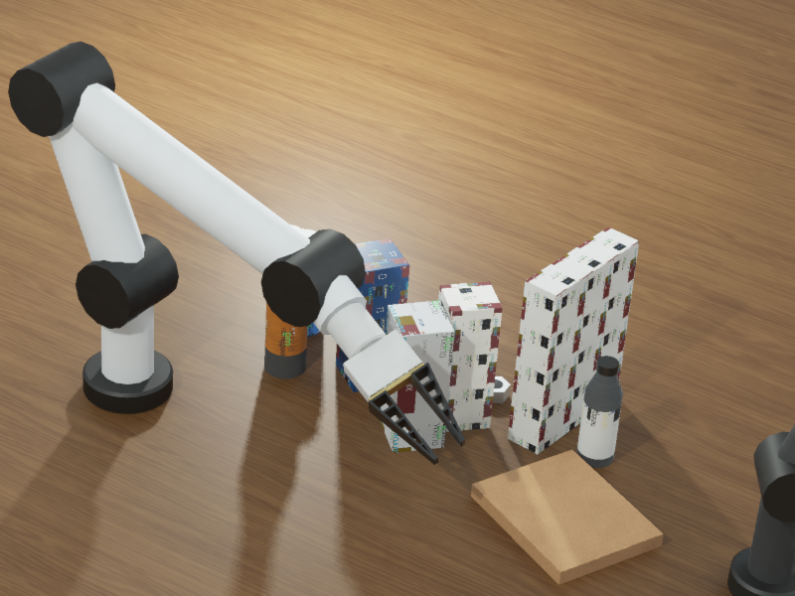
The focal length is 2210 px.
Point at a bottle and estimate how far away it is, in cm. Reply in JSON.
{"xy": [600, 414], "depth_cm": 298.8}
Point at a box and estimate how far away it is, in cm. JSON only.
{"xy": [472, 351], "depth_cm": 301.7}
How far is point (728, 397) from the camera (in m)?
3.197
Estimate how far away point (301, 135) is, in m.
3.767
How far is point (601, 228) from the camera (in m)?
3.571
